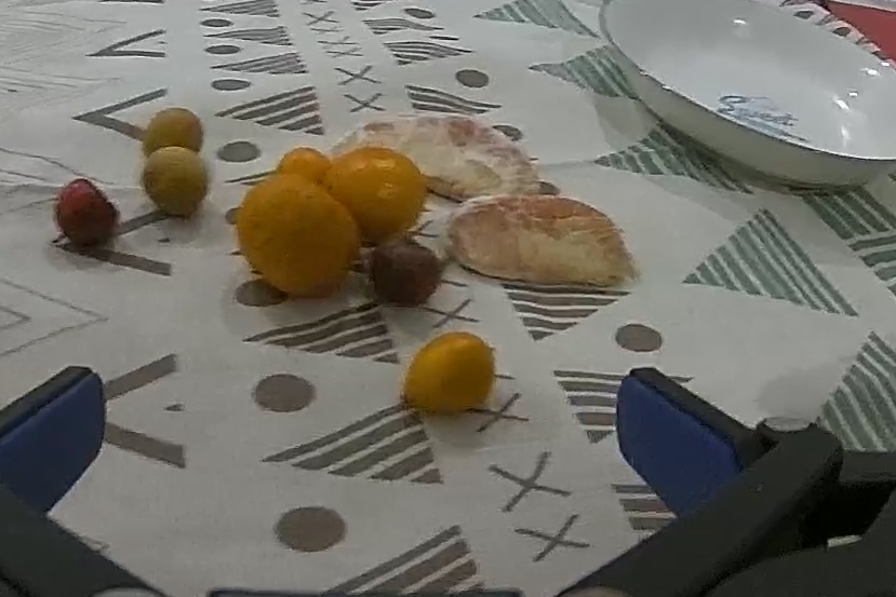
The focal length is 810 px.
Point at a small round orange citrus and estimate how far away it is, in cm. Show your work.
Pixel: (295, 230)
Edge pixels: (246, 194), (345, 277)
Span in the image = sqrt((345 - 246)^2 + (277 - 194)^2) = 129 px
Actual span ≈ 4.3 cm
Depth = focal length * actual span / span in the image = 810 * 4.3 / 129 = 27.0 cm
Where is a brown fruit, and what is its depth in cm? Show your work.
Pixel: (403, 270)
Edge pixels: (368, 271), (441, 271)
Span in the image = 441 - 368 = 73 px
Actual span ≈ 2.5 cm
Depth = focal length * actual span / span in the image = 810 * 2.5 / 73 = 27.7 cm
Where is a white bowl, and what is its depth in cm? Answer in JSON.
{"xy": [770, 90], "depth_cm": 44.6}
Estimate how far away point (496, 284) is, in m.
0.290
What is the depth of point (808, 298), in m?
0.292
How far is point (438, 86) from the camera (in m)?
0.404
